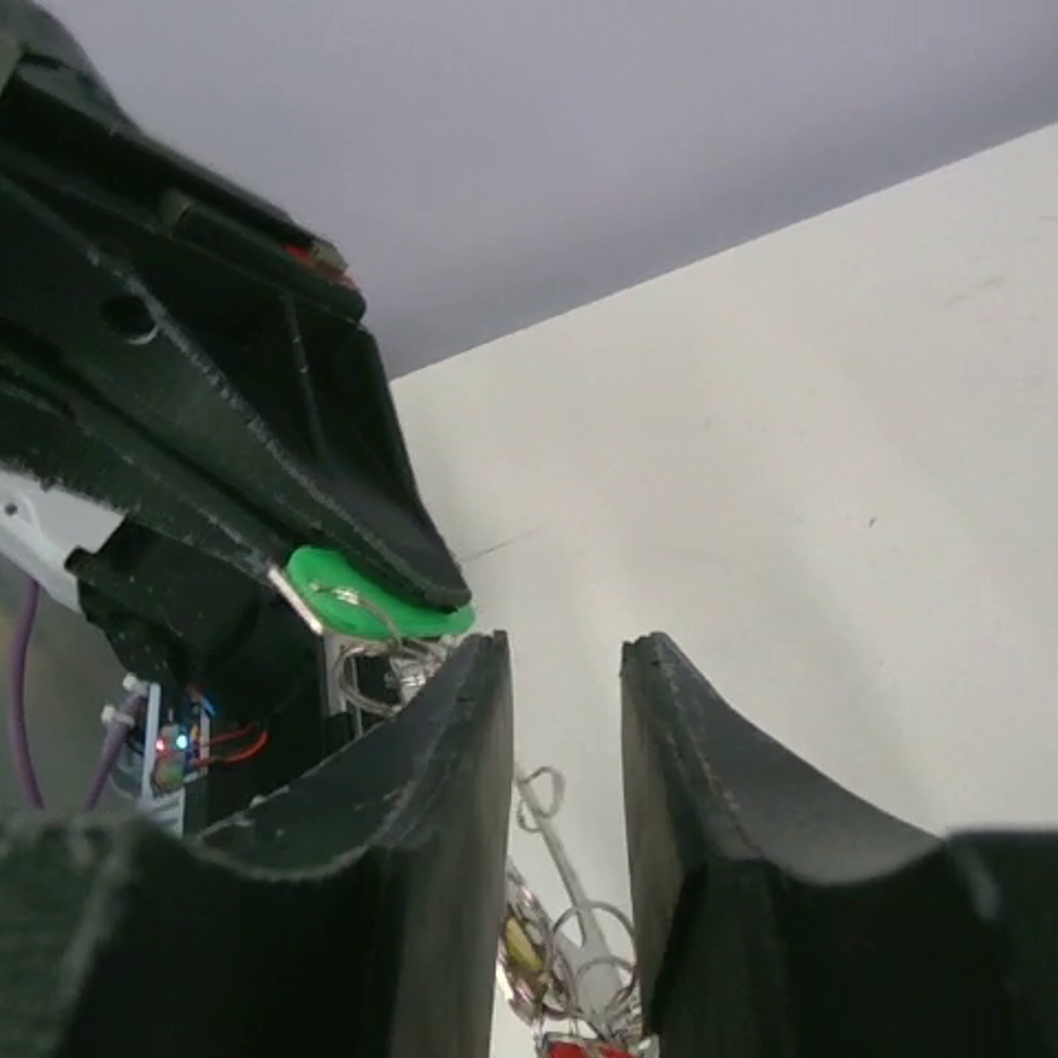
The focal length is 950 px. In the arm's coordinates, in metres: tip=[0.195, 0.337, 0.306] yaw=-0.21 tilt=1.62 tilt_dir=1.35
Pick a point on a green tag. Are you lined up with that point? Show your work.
Green tag: pixel (358, 607)
Going straight down, the gripper lands: below the picture
Error right in the picture ≈ -0.044 m
Error up in the picture ≈ 0.024 m
Picture right, in the arm's axes = (cos(yaw), sin(yaw)) = (cos(-0.21), sin(-0.21)) = (0.978, -0.208)
Picture up, in the arm's axes = (-sin(yaw), cos(yaw)) = (0.208, 0.978)
Move = error right × picture right + error up × picture up = -0.044 × (0.978, -0.208) + 0.024 × (0.208, 0.978) = (-0.038, 0.033) m
Goal = tip + move = (0.195, 0.337) + (-0.038, 0.033) = (0.157, 0.370) m
Length of the move = √((-0.038)² + 0.033²) = 0.050 m
Lined up (within 0.02 m)? 0.050 ≥ 0.02, so no
